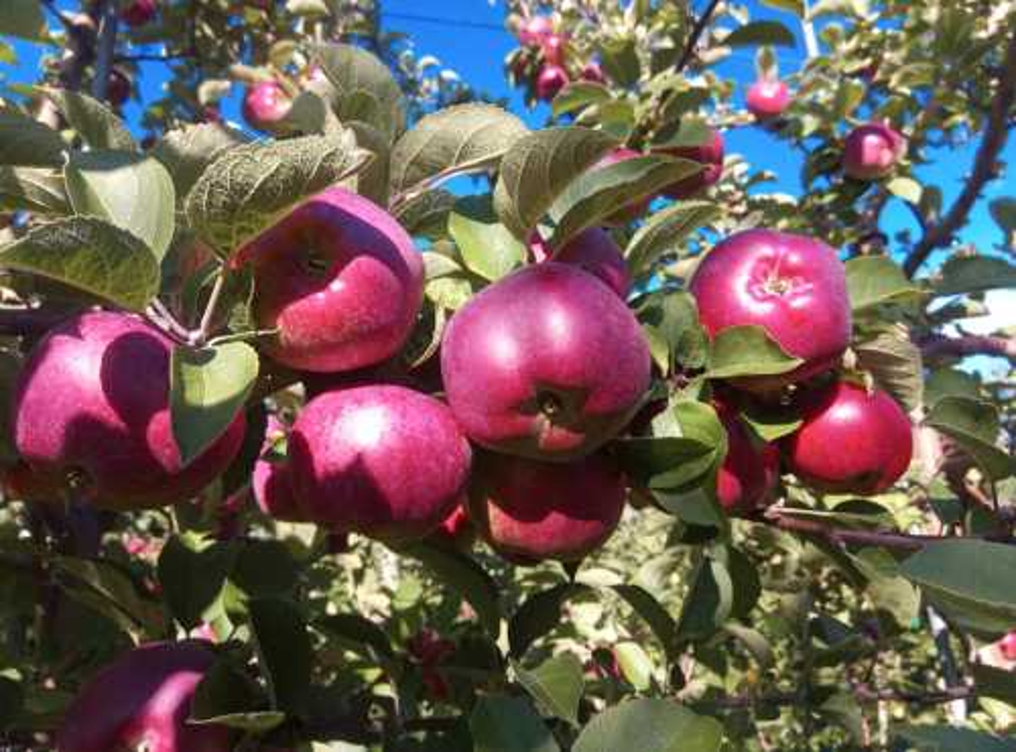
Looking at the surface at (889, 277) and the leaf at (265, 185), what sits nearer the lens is the leaf at (265, 185).
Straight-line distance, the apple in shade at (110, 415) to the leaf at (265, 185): 97 millimetres.
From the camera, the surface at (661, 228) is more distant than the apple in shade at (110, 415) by 105 millimetres.
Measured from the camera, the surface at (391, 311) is 508 millimetres away.
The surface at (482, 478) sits 555 millimetres from the camera.
